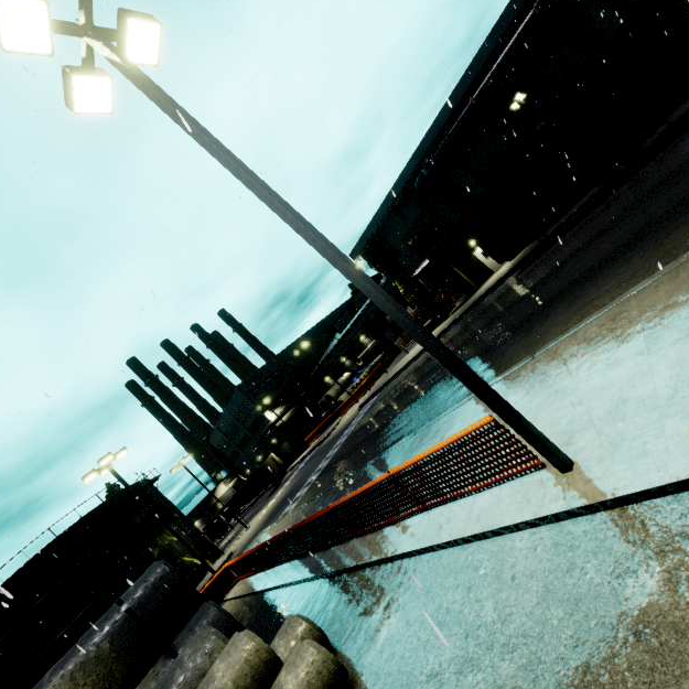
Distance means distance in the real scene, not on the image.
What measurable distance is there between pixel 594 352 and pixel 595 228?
10786mm

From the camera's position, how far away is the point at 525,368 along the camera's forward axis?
8807mm

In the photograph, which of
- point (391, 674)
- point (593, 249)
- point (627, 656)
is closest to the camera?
point (627, 656)

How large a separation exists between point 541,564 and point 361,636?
12.4ft

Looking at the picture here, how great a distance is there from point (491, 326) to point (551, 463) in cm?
1255

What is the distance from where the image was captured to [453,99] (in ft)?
76.0

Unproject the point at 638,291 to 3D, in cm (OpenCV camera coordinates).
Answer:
(592, -107, 706)

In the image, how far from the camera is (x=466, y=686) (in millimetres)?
3887

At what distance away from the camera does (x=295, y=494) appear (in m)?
27.9

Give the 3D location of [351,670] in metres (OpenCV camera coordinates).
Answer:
(0.11, 5.32, 5.73)

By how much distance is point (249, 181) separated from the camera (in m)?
5.24

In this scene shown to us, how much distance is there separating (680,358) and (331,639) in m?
7.73

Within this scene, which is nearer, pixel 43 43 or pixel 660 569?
pixel 660 569

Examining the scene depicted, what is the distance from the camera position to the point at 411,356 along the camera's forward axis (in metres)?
31.9

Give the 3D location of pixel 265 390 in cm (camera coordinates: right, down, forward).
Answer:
(-1326, 772, 5894)

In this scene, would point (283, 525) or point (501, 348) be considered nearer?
point (501, 348)

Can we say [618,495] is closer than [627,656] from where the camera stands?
No

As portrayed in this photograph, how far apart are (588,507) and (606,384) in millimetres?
2336

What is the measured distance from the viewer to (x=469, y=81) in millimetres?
22282

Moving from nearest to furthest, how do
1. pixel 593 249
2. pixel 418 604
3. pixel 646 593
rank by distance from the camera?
pixel 646 593, pixel 418 604, pixel 593 249

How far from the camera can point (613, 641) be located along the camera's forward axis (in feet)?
10.1

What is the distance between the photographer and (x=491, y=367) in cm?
1201

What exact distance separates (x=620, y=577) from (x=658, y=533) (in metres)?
0.58
